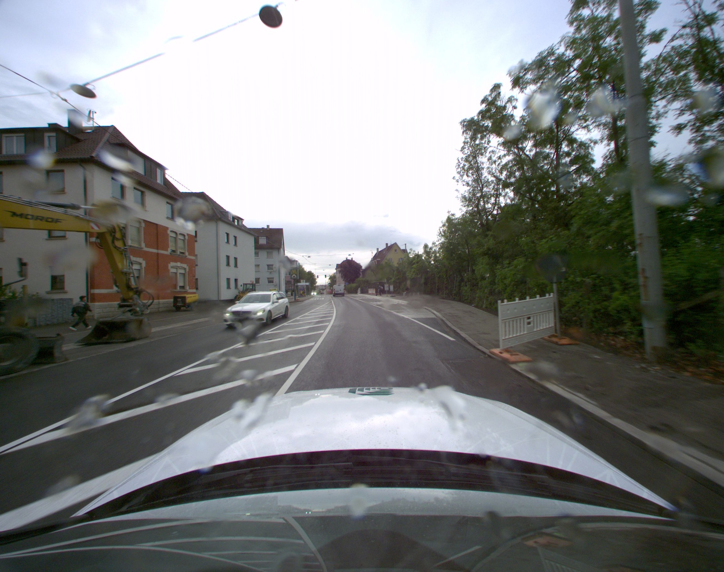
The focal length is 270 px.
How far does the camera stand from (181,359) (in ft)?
20.2

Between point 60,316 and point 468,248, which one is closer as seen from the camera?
point 60,316

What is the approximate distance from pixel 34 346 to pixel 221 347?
3836 millimetres

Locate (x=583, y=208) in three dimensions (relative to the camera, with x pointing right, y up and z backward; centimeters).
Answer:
(558, 193, -697)

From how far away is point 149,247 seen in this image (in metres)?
21.2

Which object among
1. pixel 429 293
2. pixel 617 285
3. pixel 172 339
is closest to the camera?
pixel 617 285

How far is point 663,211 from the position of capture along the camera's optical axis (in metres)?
5.77

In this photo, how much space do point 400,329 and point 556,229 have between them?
6.93 metres

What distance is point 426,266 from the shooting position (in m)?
34.6

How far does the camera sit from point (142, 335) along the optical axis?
9523 mm

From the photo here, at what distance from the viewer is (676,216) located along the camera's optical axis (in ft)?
19.0

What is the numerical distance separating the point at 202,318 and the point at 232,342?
10498 millimetres

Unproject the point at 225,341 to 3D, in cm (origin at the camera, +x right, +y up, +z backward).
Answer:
(-430, -170, -825)

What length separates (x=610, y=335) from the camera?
5643mm

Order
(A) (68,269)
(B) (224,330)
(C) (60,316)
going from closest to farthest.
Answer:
(B) (224,330) < (C) (60,316) < (A) (68,269)

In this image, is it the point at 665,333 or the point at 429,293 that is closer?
the point at 665,333

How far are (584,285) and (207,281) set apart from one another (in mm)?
34978

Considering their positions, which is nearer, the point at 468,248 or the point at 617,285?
the point at 617,285

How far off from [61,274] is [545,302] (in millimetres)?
25523

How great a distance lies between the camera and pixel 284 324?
11.7m

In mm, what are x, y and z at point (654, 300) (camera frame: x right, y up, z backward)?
(4597, -260, -4334)

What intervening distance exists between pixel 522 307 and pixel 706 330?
8.37 ft

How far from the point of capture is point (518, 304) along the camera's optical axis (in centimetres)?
590
